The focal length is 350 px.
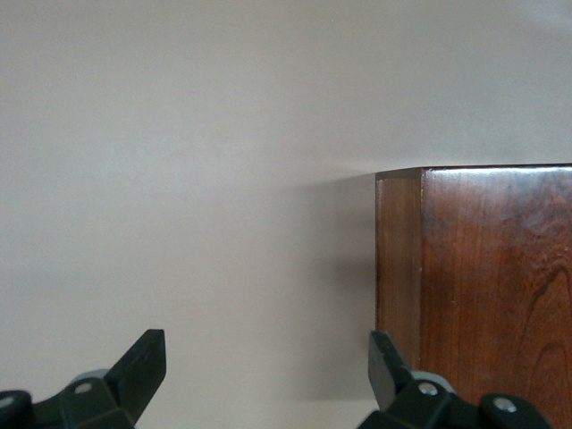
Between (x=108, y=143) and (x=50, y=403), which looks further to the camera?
(x=108, y=143)

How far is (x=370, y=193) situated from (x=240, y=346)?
35.5 centimetres

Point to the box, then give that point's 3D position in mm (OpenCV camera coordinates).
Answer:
(483, 285), at (220, 76, 388)

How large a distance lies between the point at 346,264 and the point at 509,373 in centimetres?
27.8

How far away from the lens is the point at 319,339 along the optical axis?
619 mm

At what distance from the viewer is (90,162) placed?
0.59m

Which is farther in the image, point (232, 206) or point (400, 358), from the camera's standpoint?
point (232, 206)

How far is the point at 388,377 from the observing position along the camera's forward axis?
0.12 meters

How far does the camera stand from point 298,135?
0.58 metres

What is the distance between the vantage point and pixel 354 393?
0.63m

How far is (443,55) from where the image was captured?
569mm

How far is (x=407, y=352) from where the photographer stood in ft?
1.43

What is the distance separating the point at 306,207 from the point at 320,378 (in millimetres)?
311

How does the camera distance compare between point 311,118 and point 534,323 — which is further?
point 311,118

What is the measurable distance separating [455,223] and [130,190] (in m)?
0.51

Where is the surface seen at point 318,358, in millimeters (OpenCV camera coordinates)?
(54, 253, 622)

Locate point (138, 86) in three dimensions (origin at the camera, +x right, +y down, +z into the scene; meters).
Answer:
(-0.252, -0.222, 0.579)

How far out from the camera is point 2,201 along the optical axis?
0.60 meters
